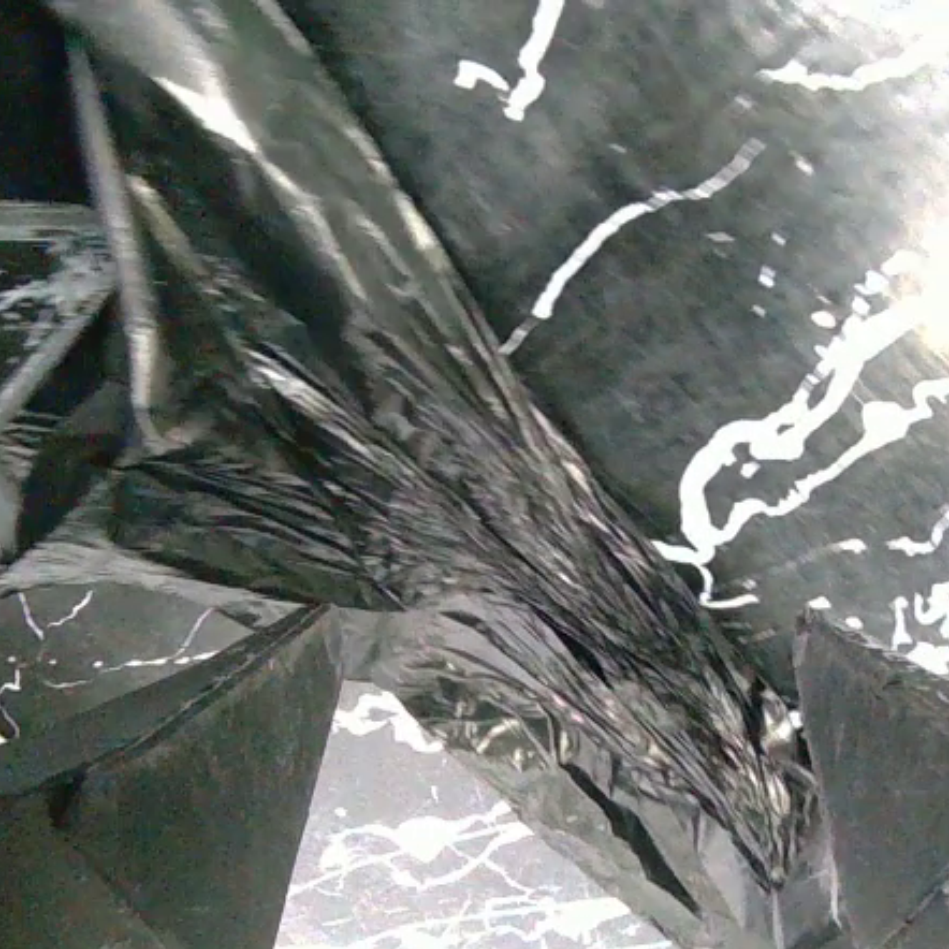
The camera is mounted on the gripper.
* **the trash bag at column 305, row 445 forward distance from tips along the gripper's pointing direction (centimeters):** 2.3
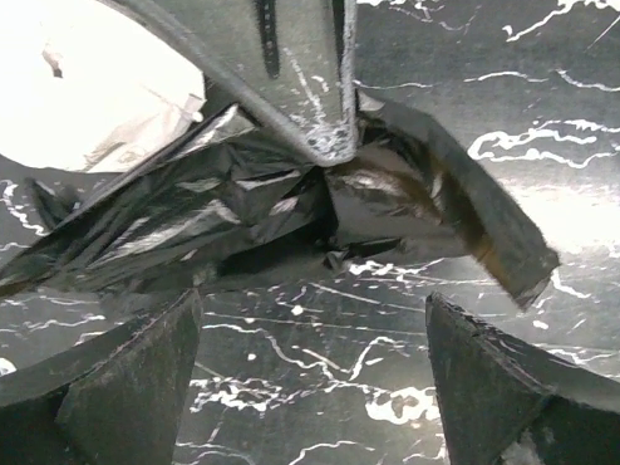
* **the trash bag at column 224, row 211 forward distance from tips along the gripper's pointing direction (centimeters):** 2.9
